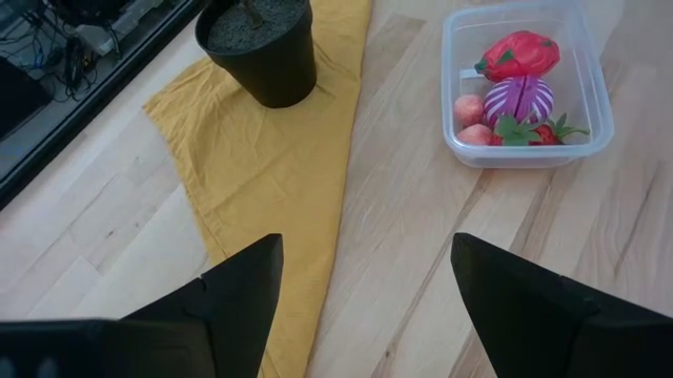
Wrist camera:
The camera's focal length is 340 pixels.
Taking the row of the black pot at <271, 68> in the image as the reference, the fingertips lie below it.
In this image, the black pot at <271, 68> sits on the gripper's left.
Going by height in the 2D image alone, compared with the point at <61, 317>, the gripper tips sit higher.
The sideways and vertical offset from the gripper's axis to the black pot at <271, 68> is 7.7 cm to the left and 5.6 cm up.
